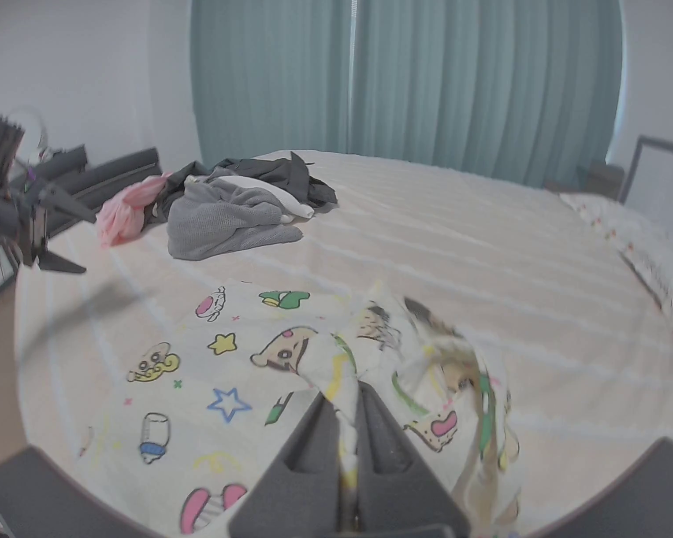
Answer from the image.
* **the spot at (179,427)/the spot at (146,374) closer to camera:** the spot at (179,427)
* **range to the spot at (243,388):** 12.4 cm
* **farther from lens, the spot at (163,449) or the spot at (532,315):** the spot at (532,315)
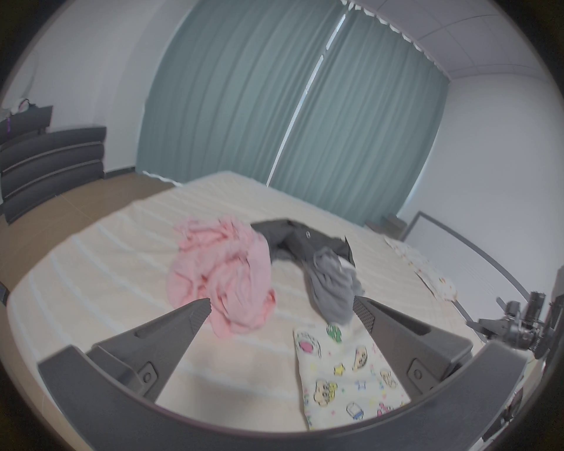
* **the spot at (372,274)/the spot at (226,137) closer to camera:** the spot at (372,274)
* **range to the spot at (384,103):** 112.2 cm
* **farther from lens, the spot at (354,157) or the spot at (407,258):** the spot at (354,157)
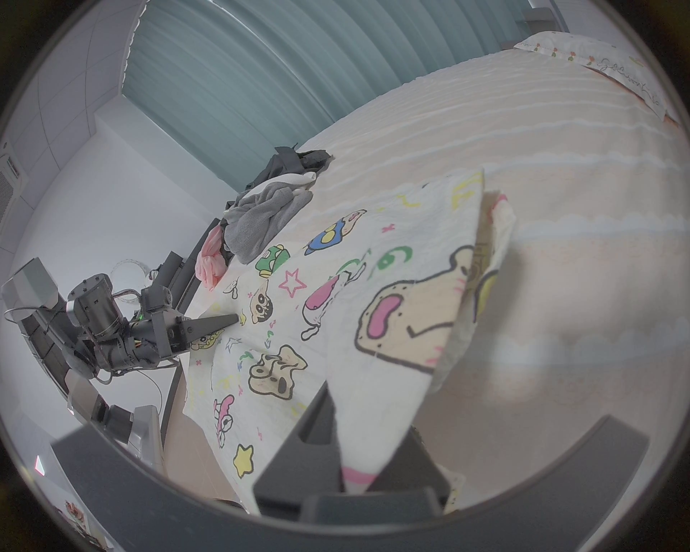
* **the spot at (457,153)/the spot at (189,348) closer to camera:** the spot at (457,153)
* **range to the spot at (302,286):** 16.8 cm
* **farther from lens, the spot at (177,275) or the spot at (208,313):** the spot at (177,275)
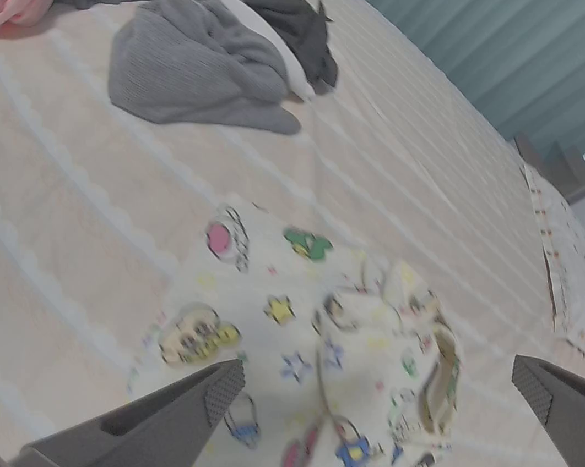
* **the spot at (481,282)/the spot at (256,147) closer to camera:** the spot at (256,147)
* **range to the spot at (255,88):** 32.0 cm
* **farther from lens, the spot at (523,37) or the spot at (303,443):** the spot at (523,37)
